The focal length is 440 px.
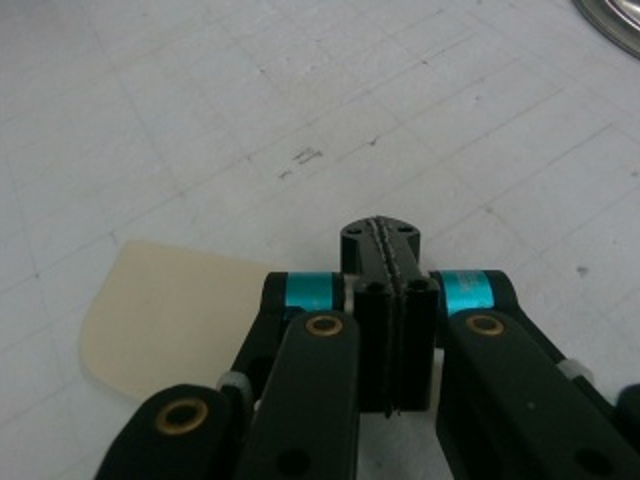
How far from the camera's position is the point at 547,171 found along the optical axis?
0.120 meters

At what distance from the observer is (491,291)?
0.259 ft

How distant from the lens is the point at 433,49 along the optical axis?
15.4 centimetres

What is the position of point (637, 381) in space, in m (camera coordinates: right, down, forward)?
(0.067, 0.030, 0.089)

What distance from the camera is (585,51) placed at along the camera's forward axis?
0.142 meters

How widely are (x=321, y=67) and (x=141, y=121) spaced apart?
68 millimetres

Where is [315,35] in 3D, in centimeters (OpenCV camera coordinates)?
(-0.2, -8.0, 16.8)

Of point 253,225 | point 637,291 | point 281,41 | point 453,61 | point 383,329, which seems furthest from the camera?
point 281,41

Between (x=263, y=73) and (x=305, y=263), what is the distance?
0.083 metres

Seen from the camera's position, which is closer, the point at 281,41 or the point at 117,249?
the point at 117,249

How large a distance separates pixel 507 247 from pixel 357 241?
4.4 centimetres

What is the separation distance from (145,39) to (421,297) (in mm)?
172

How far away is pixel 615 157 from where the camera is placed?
0.389ft

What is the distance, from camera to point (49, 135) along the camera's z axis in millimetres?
161

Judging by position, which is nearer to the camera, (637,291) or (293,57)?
(637,291)

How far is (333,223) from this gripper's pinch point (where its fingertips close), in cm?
1.7

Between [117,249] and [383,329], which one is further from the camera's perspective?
[117,249]

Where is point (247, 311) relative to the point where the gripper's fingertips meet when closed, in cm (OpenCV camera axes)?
(-3.0, 1.2, 0.0)

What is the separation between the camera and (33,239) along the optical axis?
136 millimetres

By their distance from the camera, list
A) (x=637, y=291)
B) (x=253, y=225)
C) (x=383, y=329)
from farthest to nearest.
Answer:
1. (x=253, y=225)
2. (x=637, y=291)
3. (x=383, y=329)

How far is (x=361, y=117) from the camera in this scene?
142 millimetres

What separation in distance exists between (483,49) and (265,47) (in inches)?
3.19

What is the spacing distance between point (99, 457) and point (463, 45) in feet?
0.541

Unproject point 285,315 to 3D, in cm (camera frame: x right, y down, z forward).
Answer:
(-0.7, 1.4, 8.3)

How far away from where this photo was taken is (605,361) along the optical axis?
92mm

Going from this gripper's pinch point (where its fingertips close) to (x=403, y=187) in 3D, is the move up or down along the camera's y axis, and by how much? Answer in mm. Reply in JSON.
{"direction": "up", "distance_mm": 22}

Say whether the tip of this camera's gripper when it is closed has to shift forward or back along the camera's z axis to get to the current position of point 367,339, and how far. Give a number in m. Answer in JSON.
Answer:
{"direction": "back", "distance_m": 0.035}
